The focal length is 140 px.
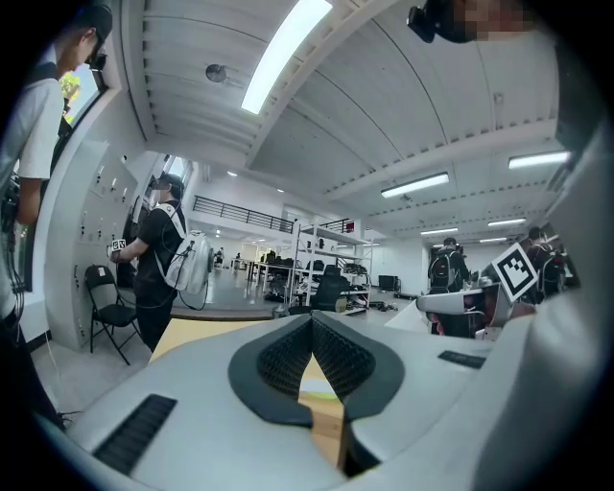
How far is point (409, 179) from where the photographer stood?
224.8 centimetres

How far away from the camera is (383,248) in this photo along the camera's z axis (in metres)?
5.383

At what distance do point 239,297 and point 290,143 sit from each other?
9.358 feet

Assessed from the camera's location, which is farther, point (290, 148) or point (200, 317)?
point (290, 148)

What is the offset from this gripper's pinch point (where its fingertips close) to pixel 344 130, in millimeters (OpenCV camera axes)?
(462, -1514, 1442)

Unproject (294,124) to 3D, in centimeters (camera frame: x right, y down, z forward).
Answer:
(-18.1, -153.7, 153.3)

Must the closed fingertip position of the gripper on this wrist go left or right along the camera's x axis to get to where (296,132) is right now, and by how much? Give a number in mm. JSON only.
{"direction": "left", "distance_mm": 161}

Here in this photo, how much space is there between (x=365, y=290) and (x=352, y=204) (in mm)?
2209

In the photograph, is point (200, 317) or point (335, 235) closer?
point (200, 317)

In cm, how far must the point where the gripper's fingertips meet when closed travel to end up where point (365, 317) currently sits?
351.9

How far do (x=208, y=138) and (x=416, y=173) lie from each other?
11.375ft

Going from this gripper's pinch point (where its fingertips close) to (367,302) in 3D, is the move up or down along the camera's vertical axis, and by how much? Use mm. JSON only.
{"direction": "down", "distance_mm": 1404}

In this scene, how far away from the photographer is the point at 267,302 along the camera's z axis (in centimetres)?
261.5

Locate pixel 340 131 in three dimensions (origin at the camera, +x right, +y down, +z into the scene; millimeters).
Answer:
(411, -1457, 1574)

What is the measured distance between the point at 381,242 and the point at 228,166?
5.537 m

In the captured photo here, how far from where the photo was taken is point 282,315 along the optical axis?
7.526 ft

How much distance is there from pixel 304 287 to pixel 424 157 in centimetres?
288.2

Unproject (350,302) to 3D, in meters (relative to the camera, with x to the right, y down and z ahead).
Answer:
(0.972, 1.340, 3.121)

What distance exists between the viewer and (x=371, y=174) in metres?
2.315

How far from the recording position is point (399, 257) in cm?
510.8

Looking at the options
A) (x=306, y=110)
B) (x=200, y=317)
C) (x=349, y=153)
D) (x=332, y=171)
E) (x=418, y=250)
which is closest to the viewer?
(x=306, y=110)

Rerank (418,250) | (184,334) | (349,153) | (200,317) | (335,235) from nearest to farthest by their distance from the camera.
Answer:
(184,334)
(200,317)
(349,153)
(335,235)
(418,250)

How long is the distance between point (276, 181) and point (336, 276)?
79.42 inches

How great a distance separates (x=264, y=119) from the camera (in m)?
1.449

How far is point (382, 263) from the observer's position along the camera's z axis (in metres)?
5.420

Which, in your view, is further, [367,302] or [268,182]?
[367,302]

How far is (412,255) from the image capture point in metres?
4.864
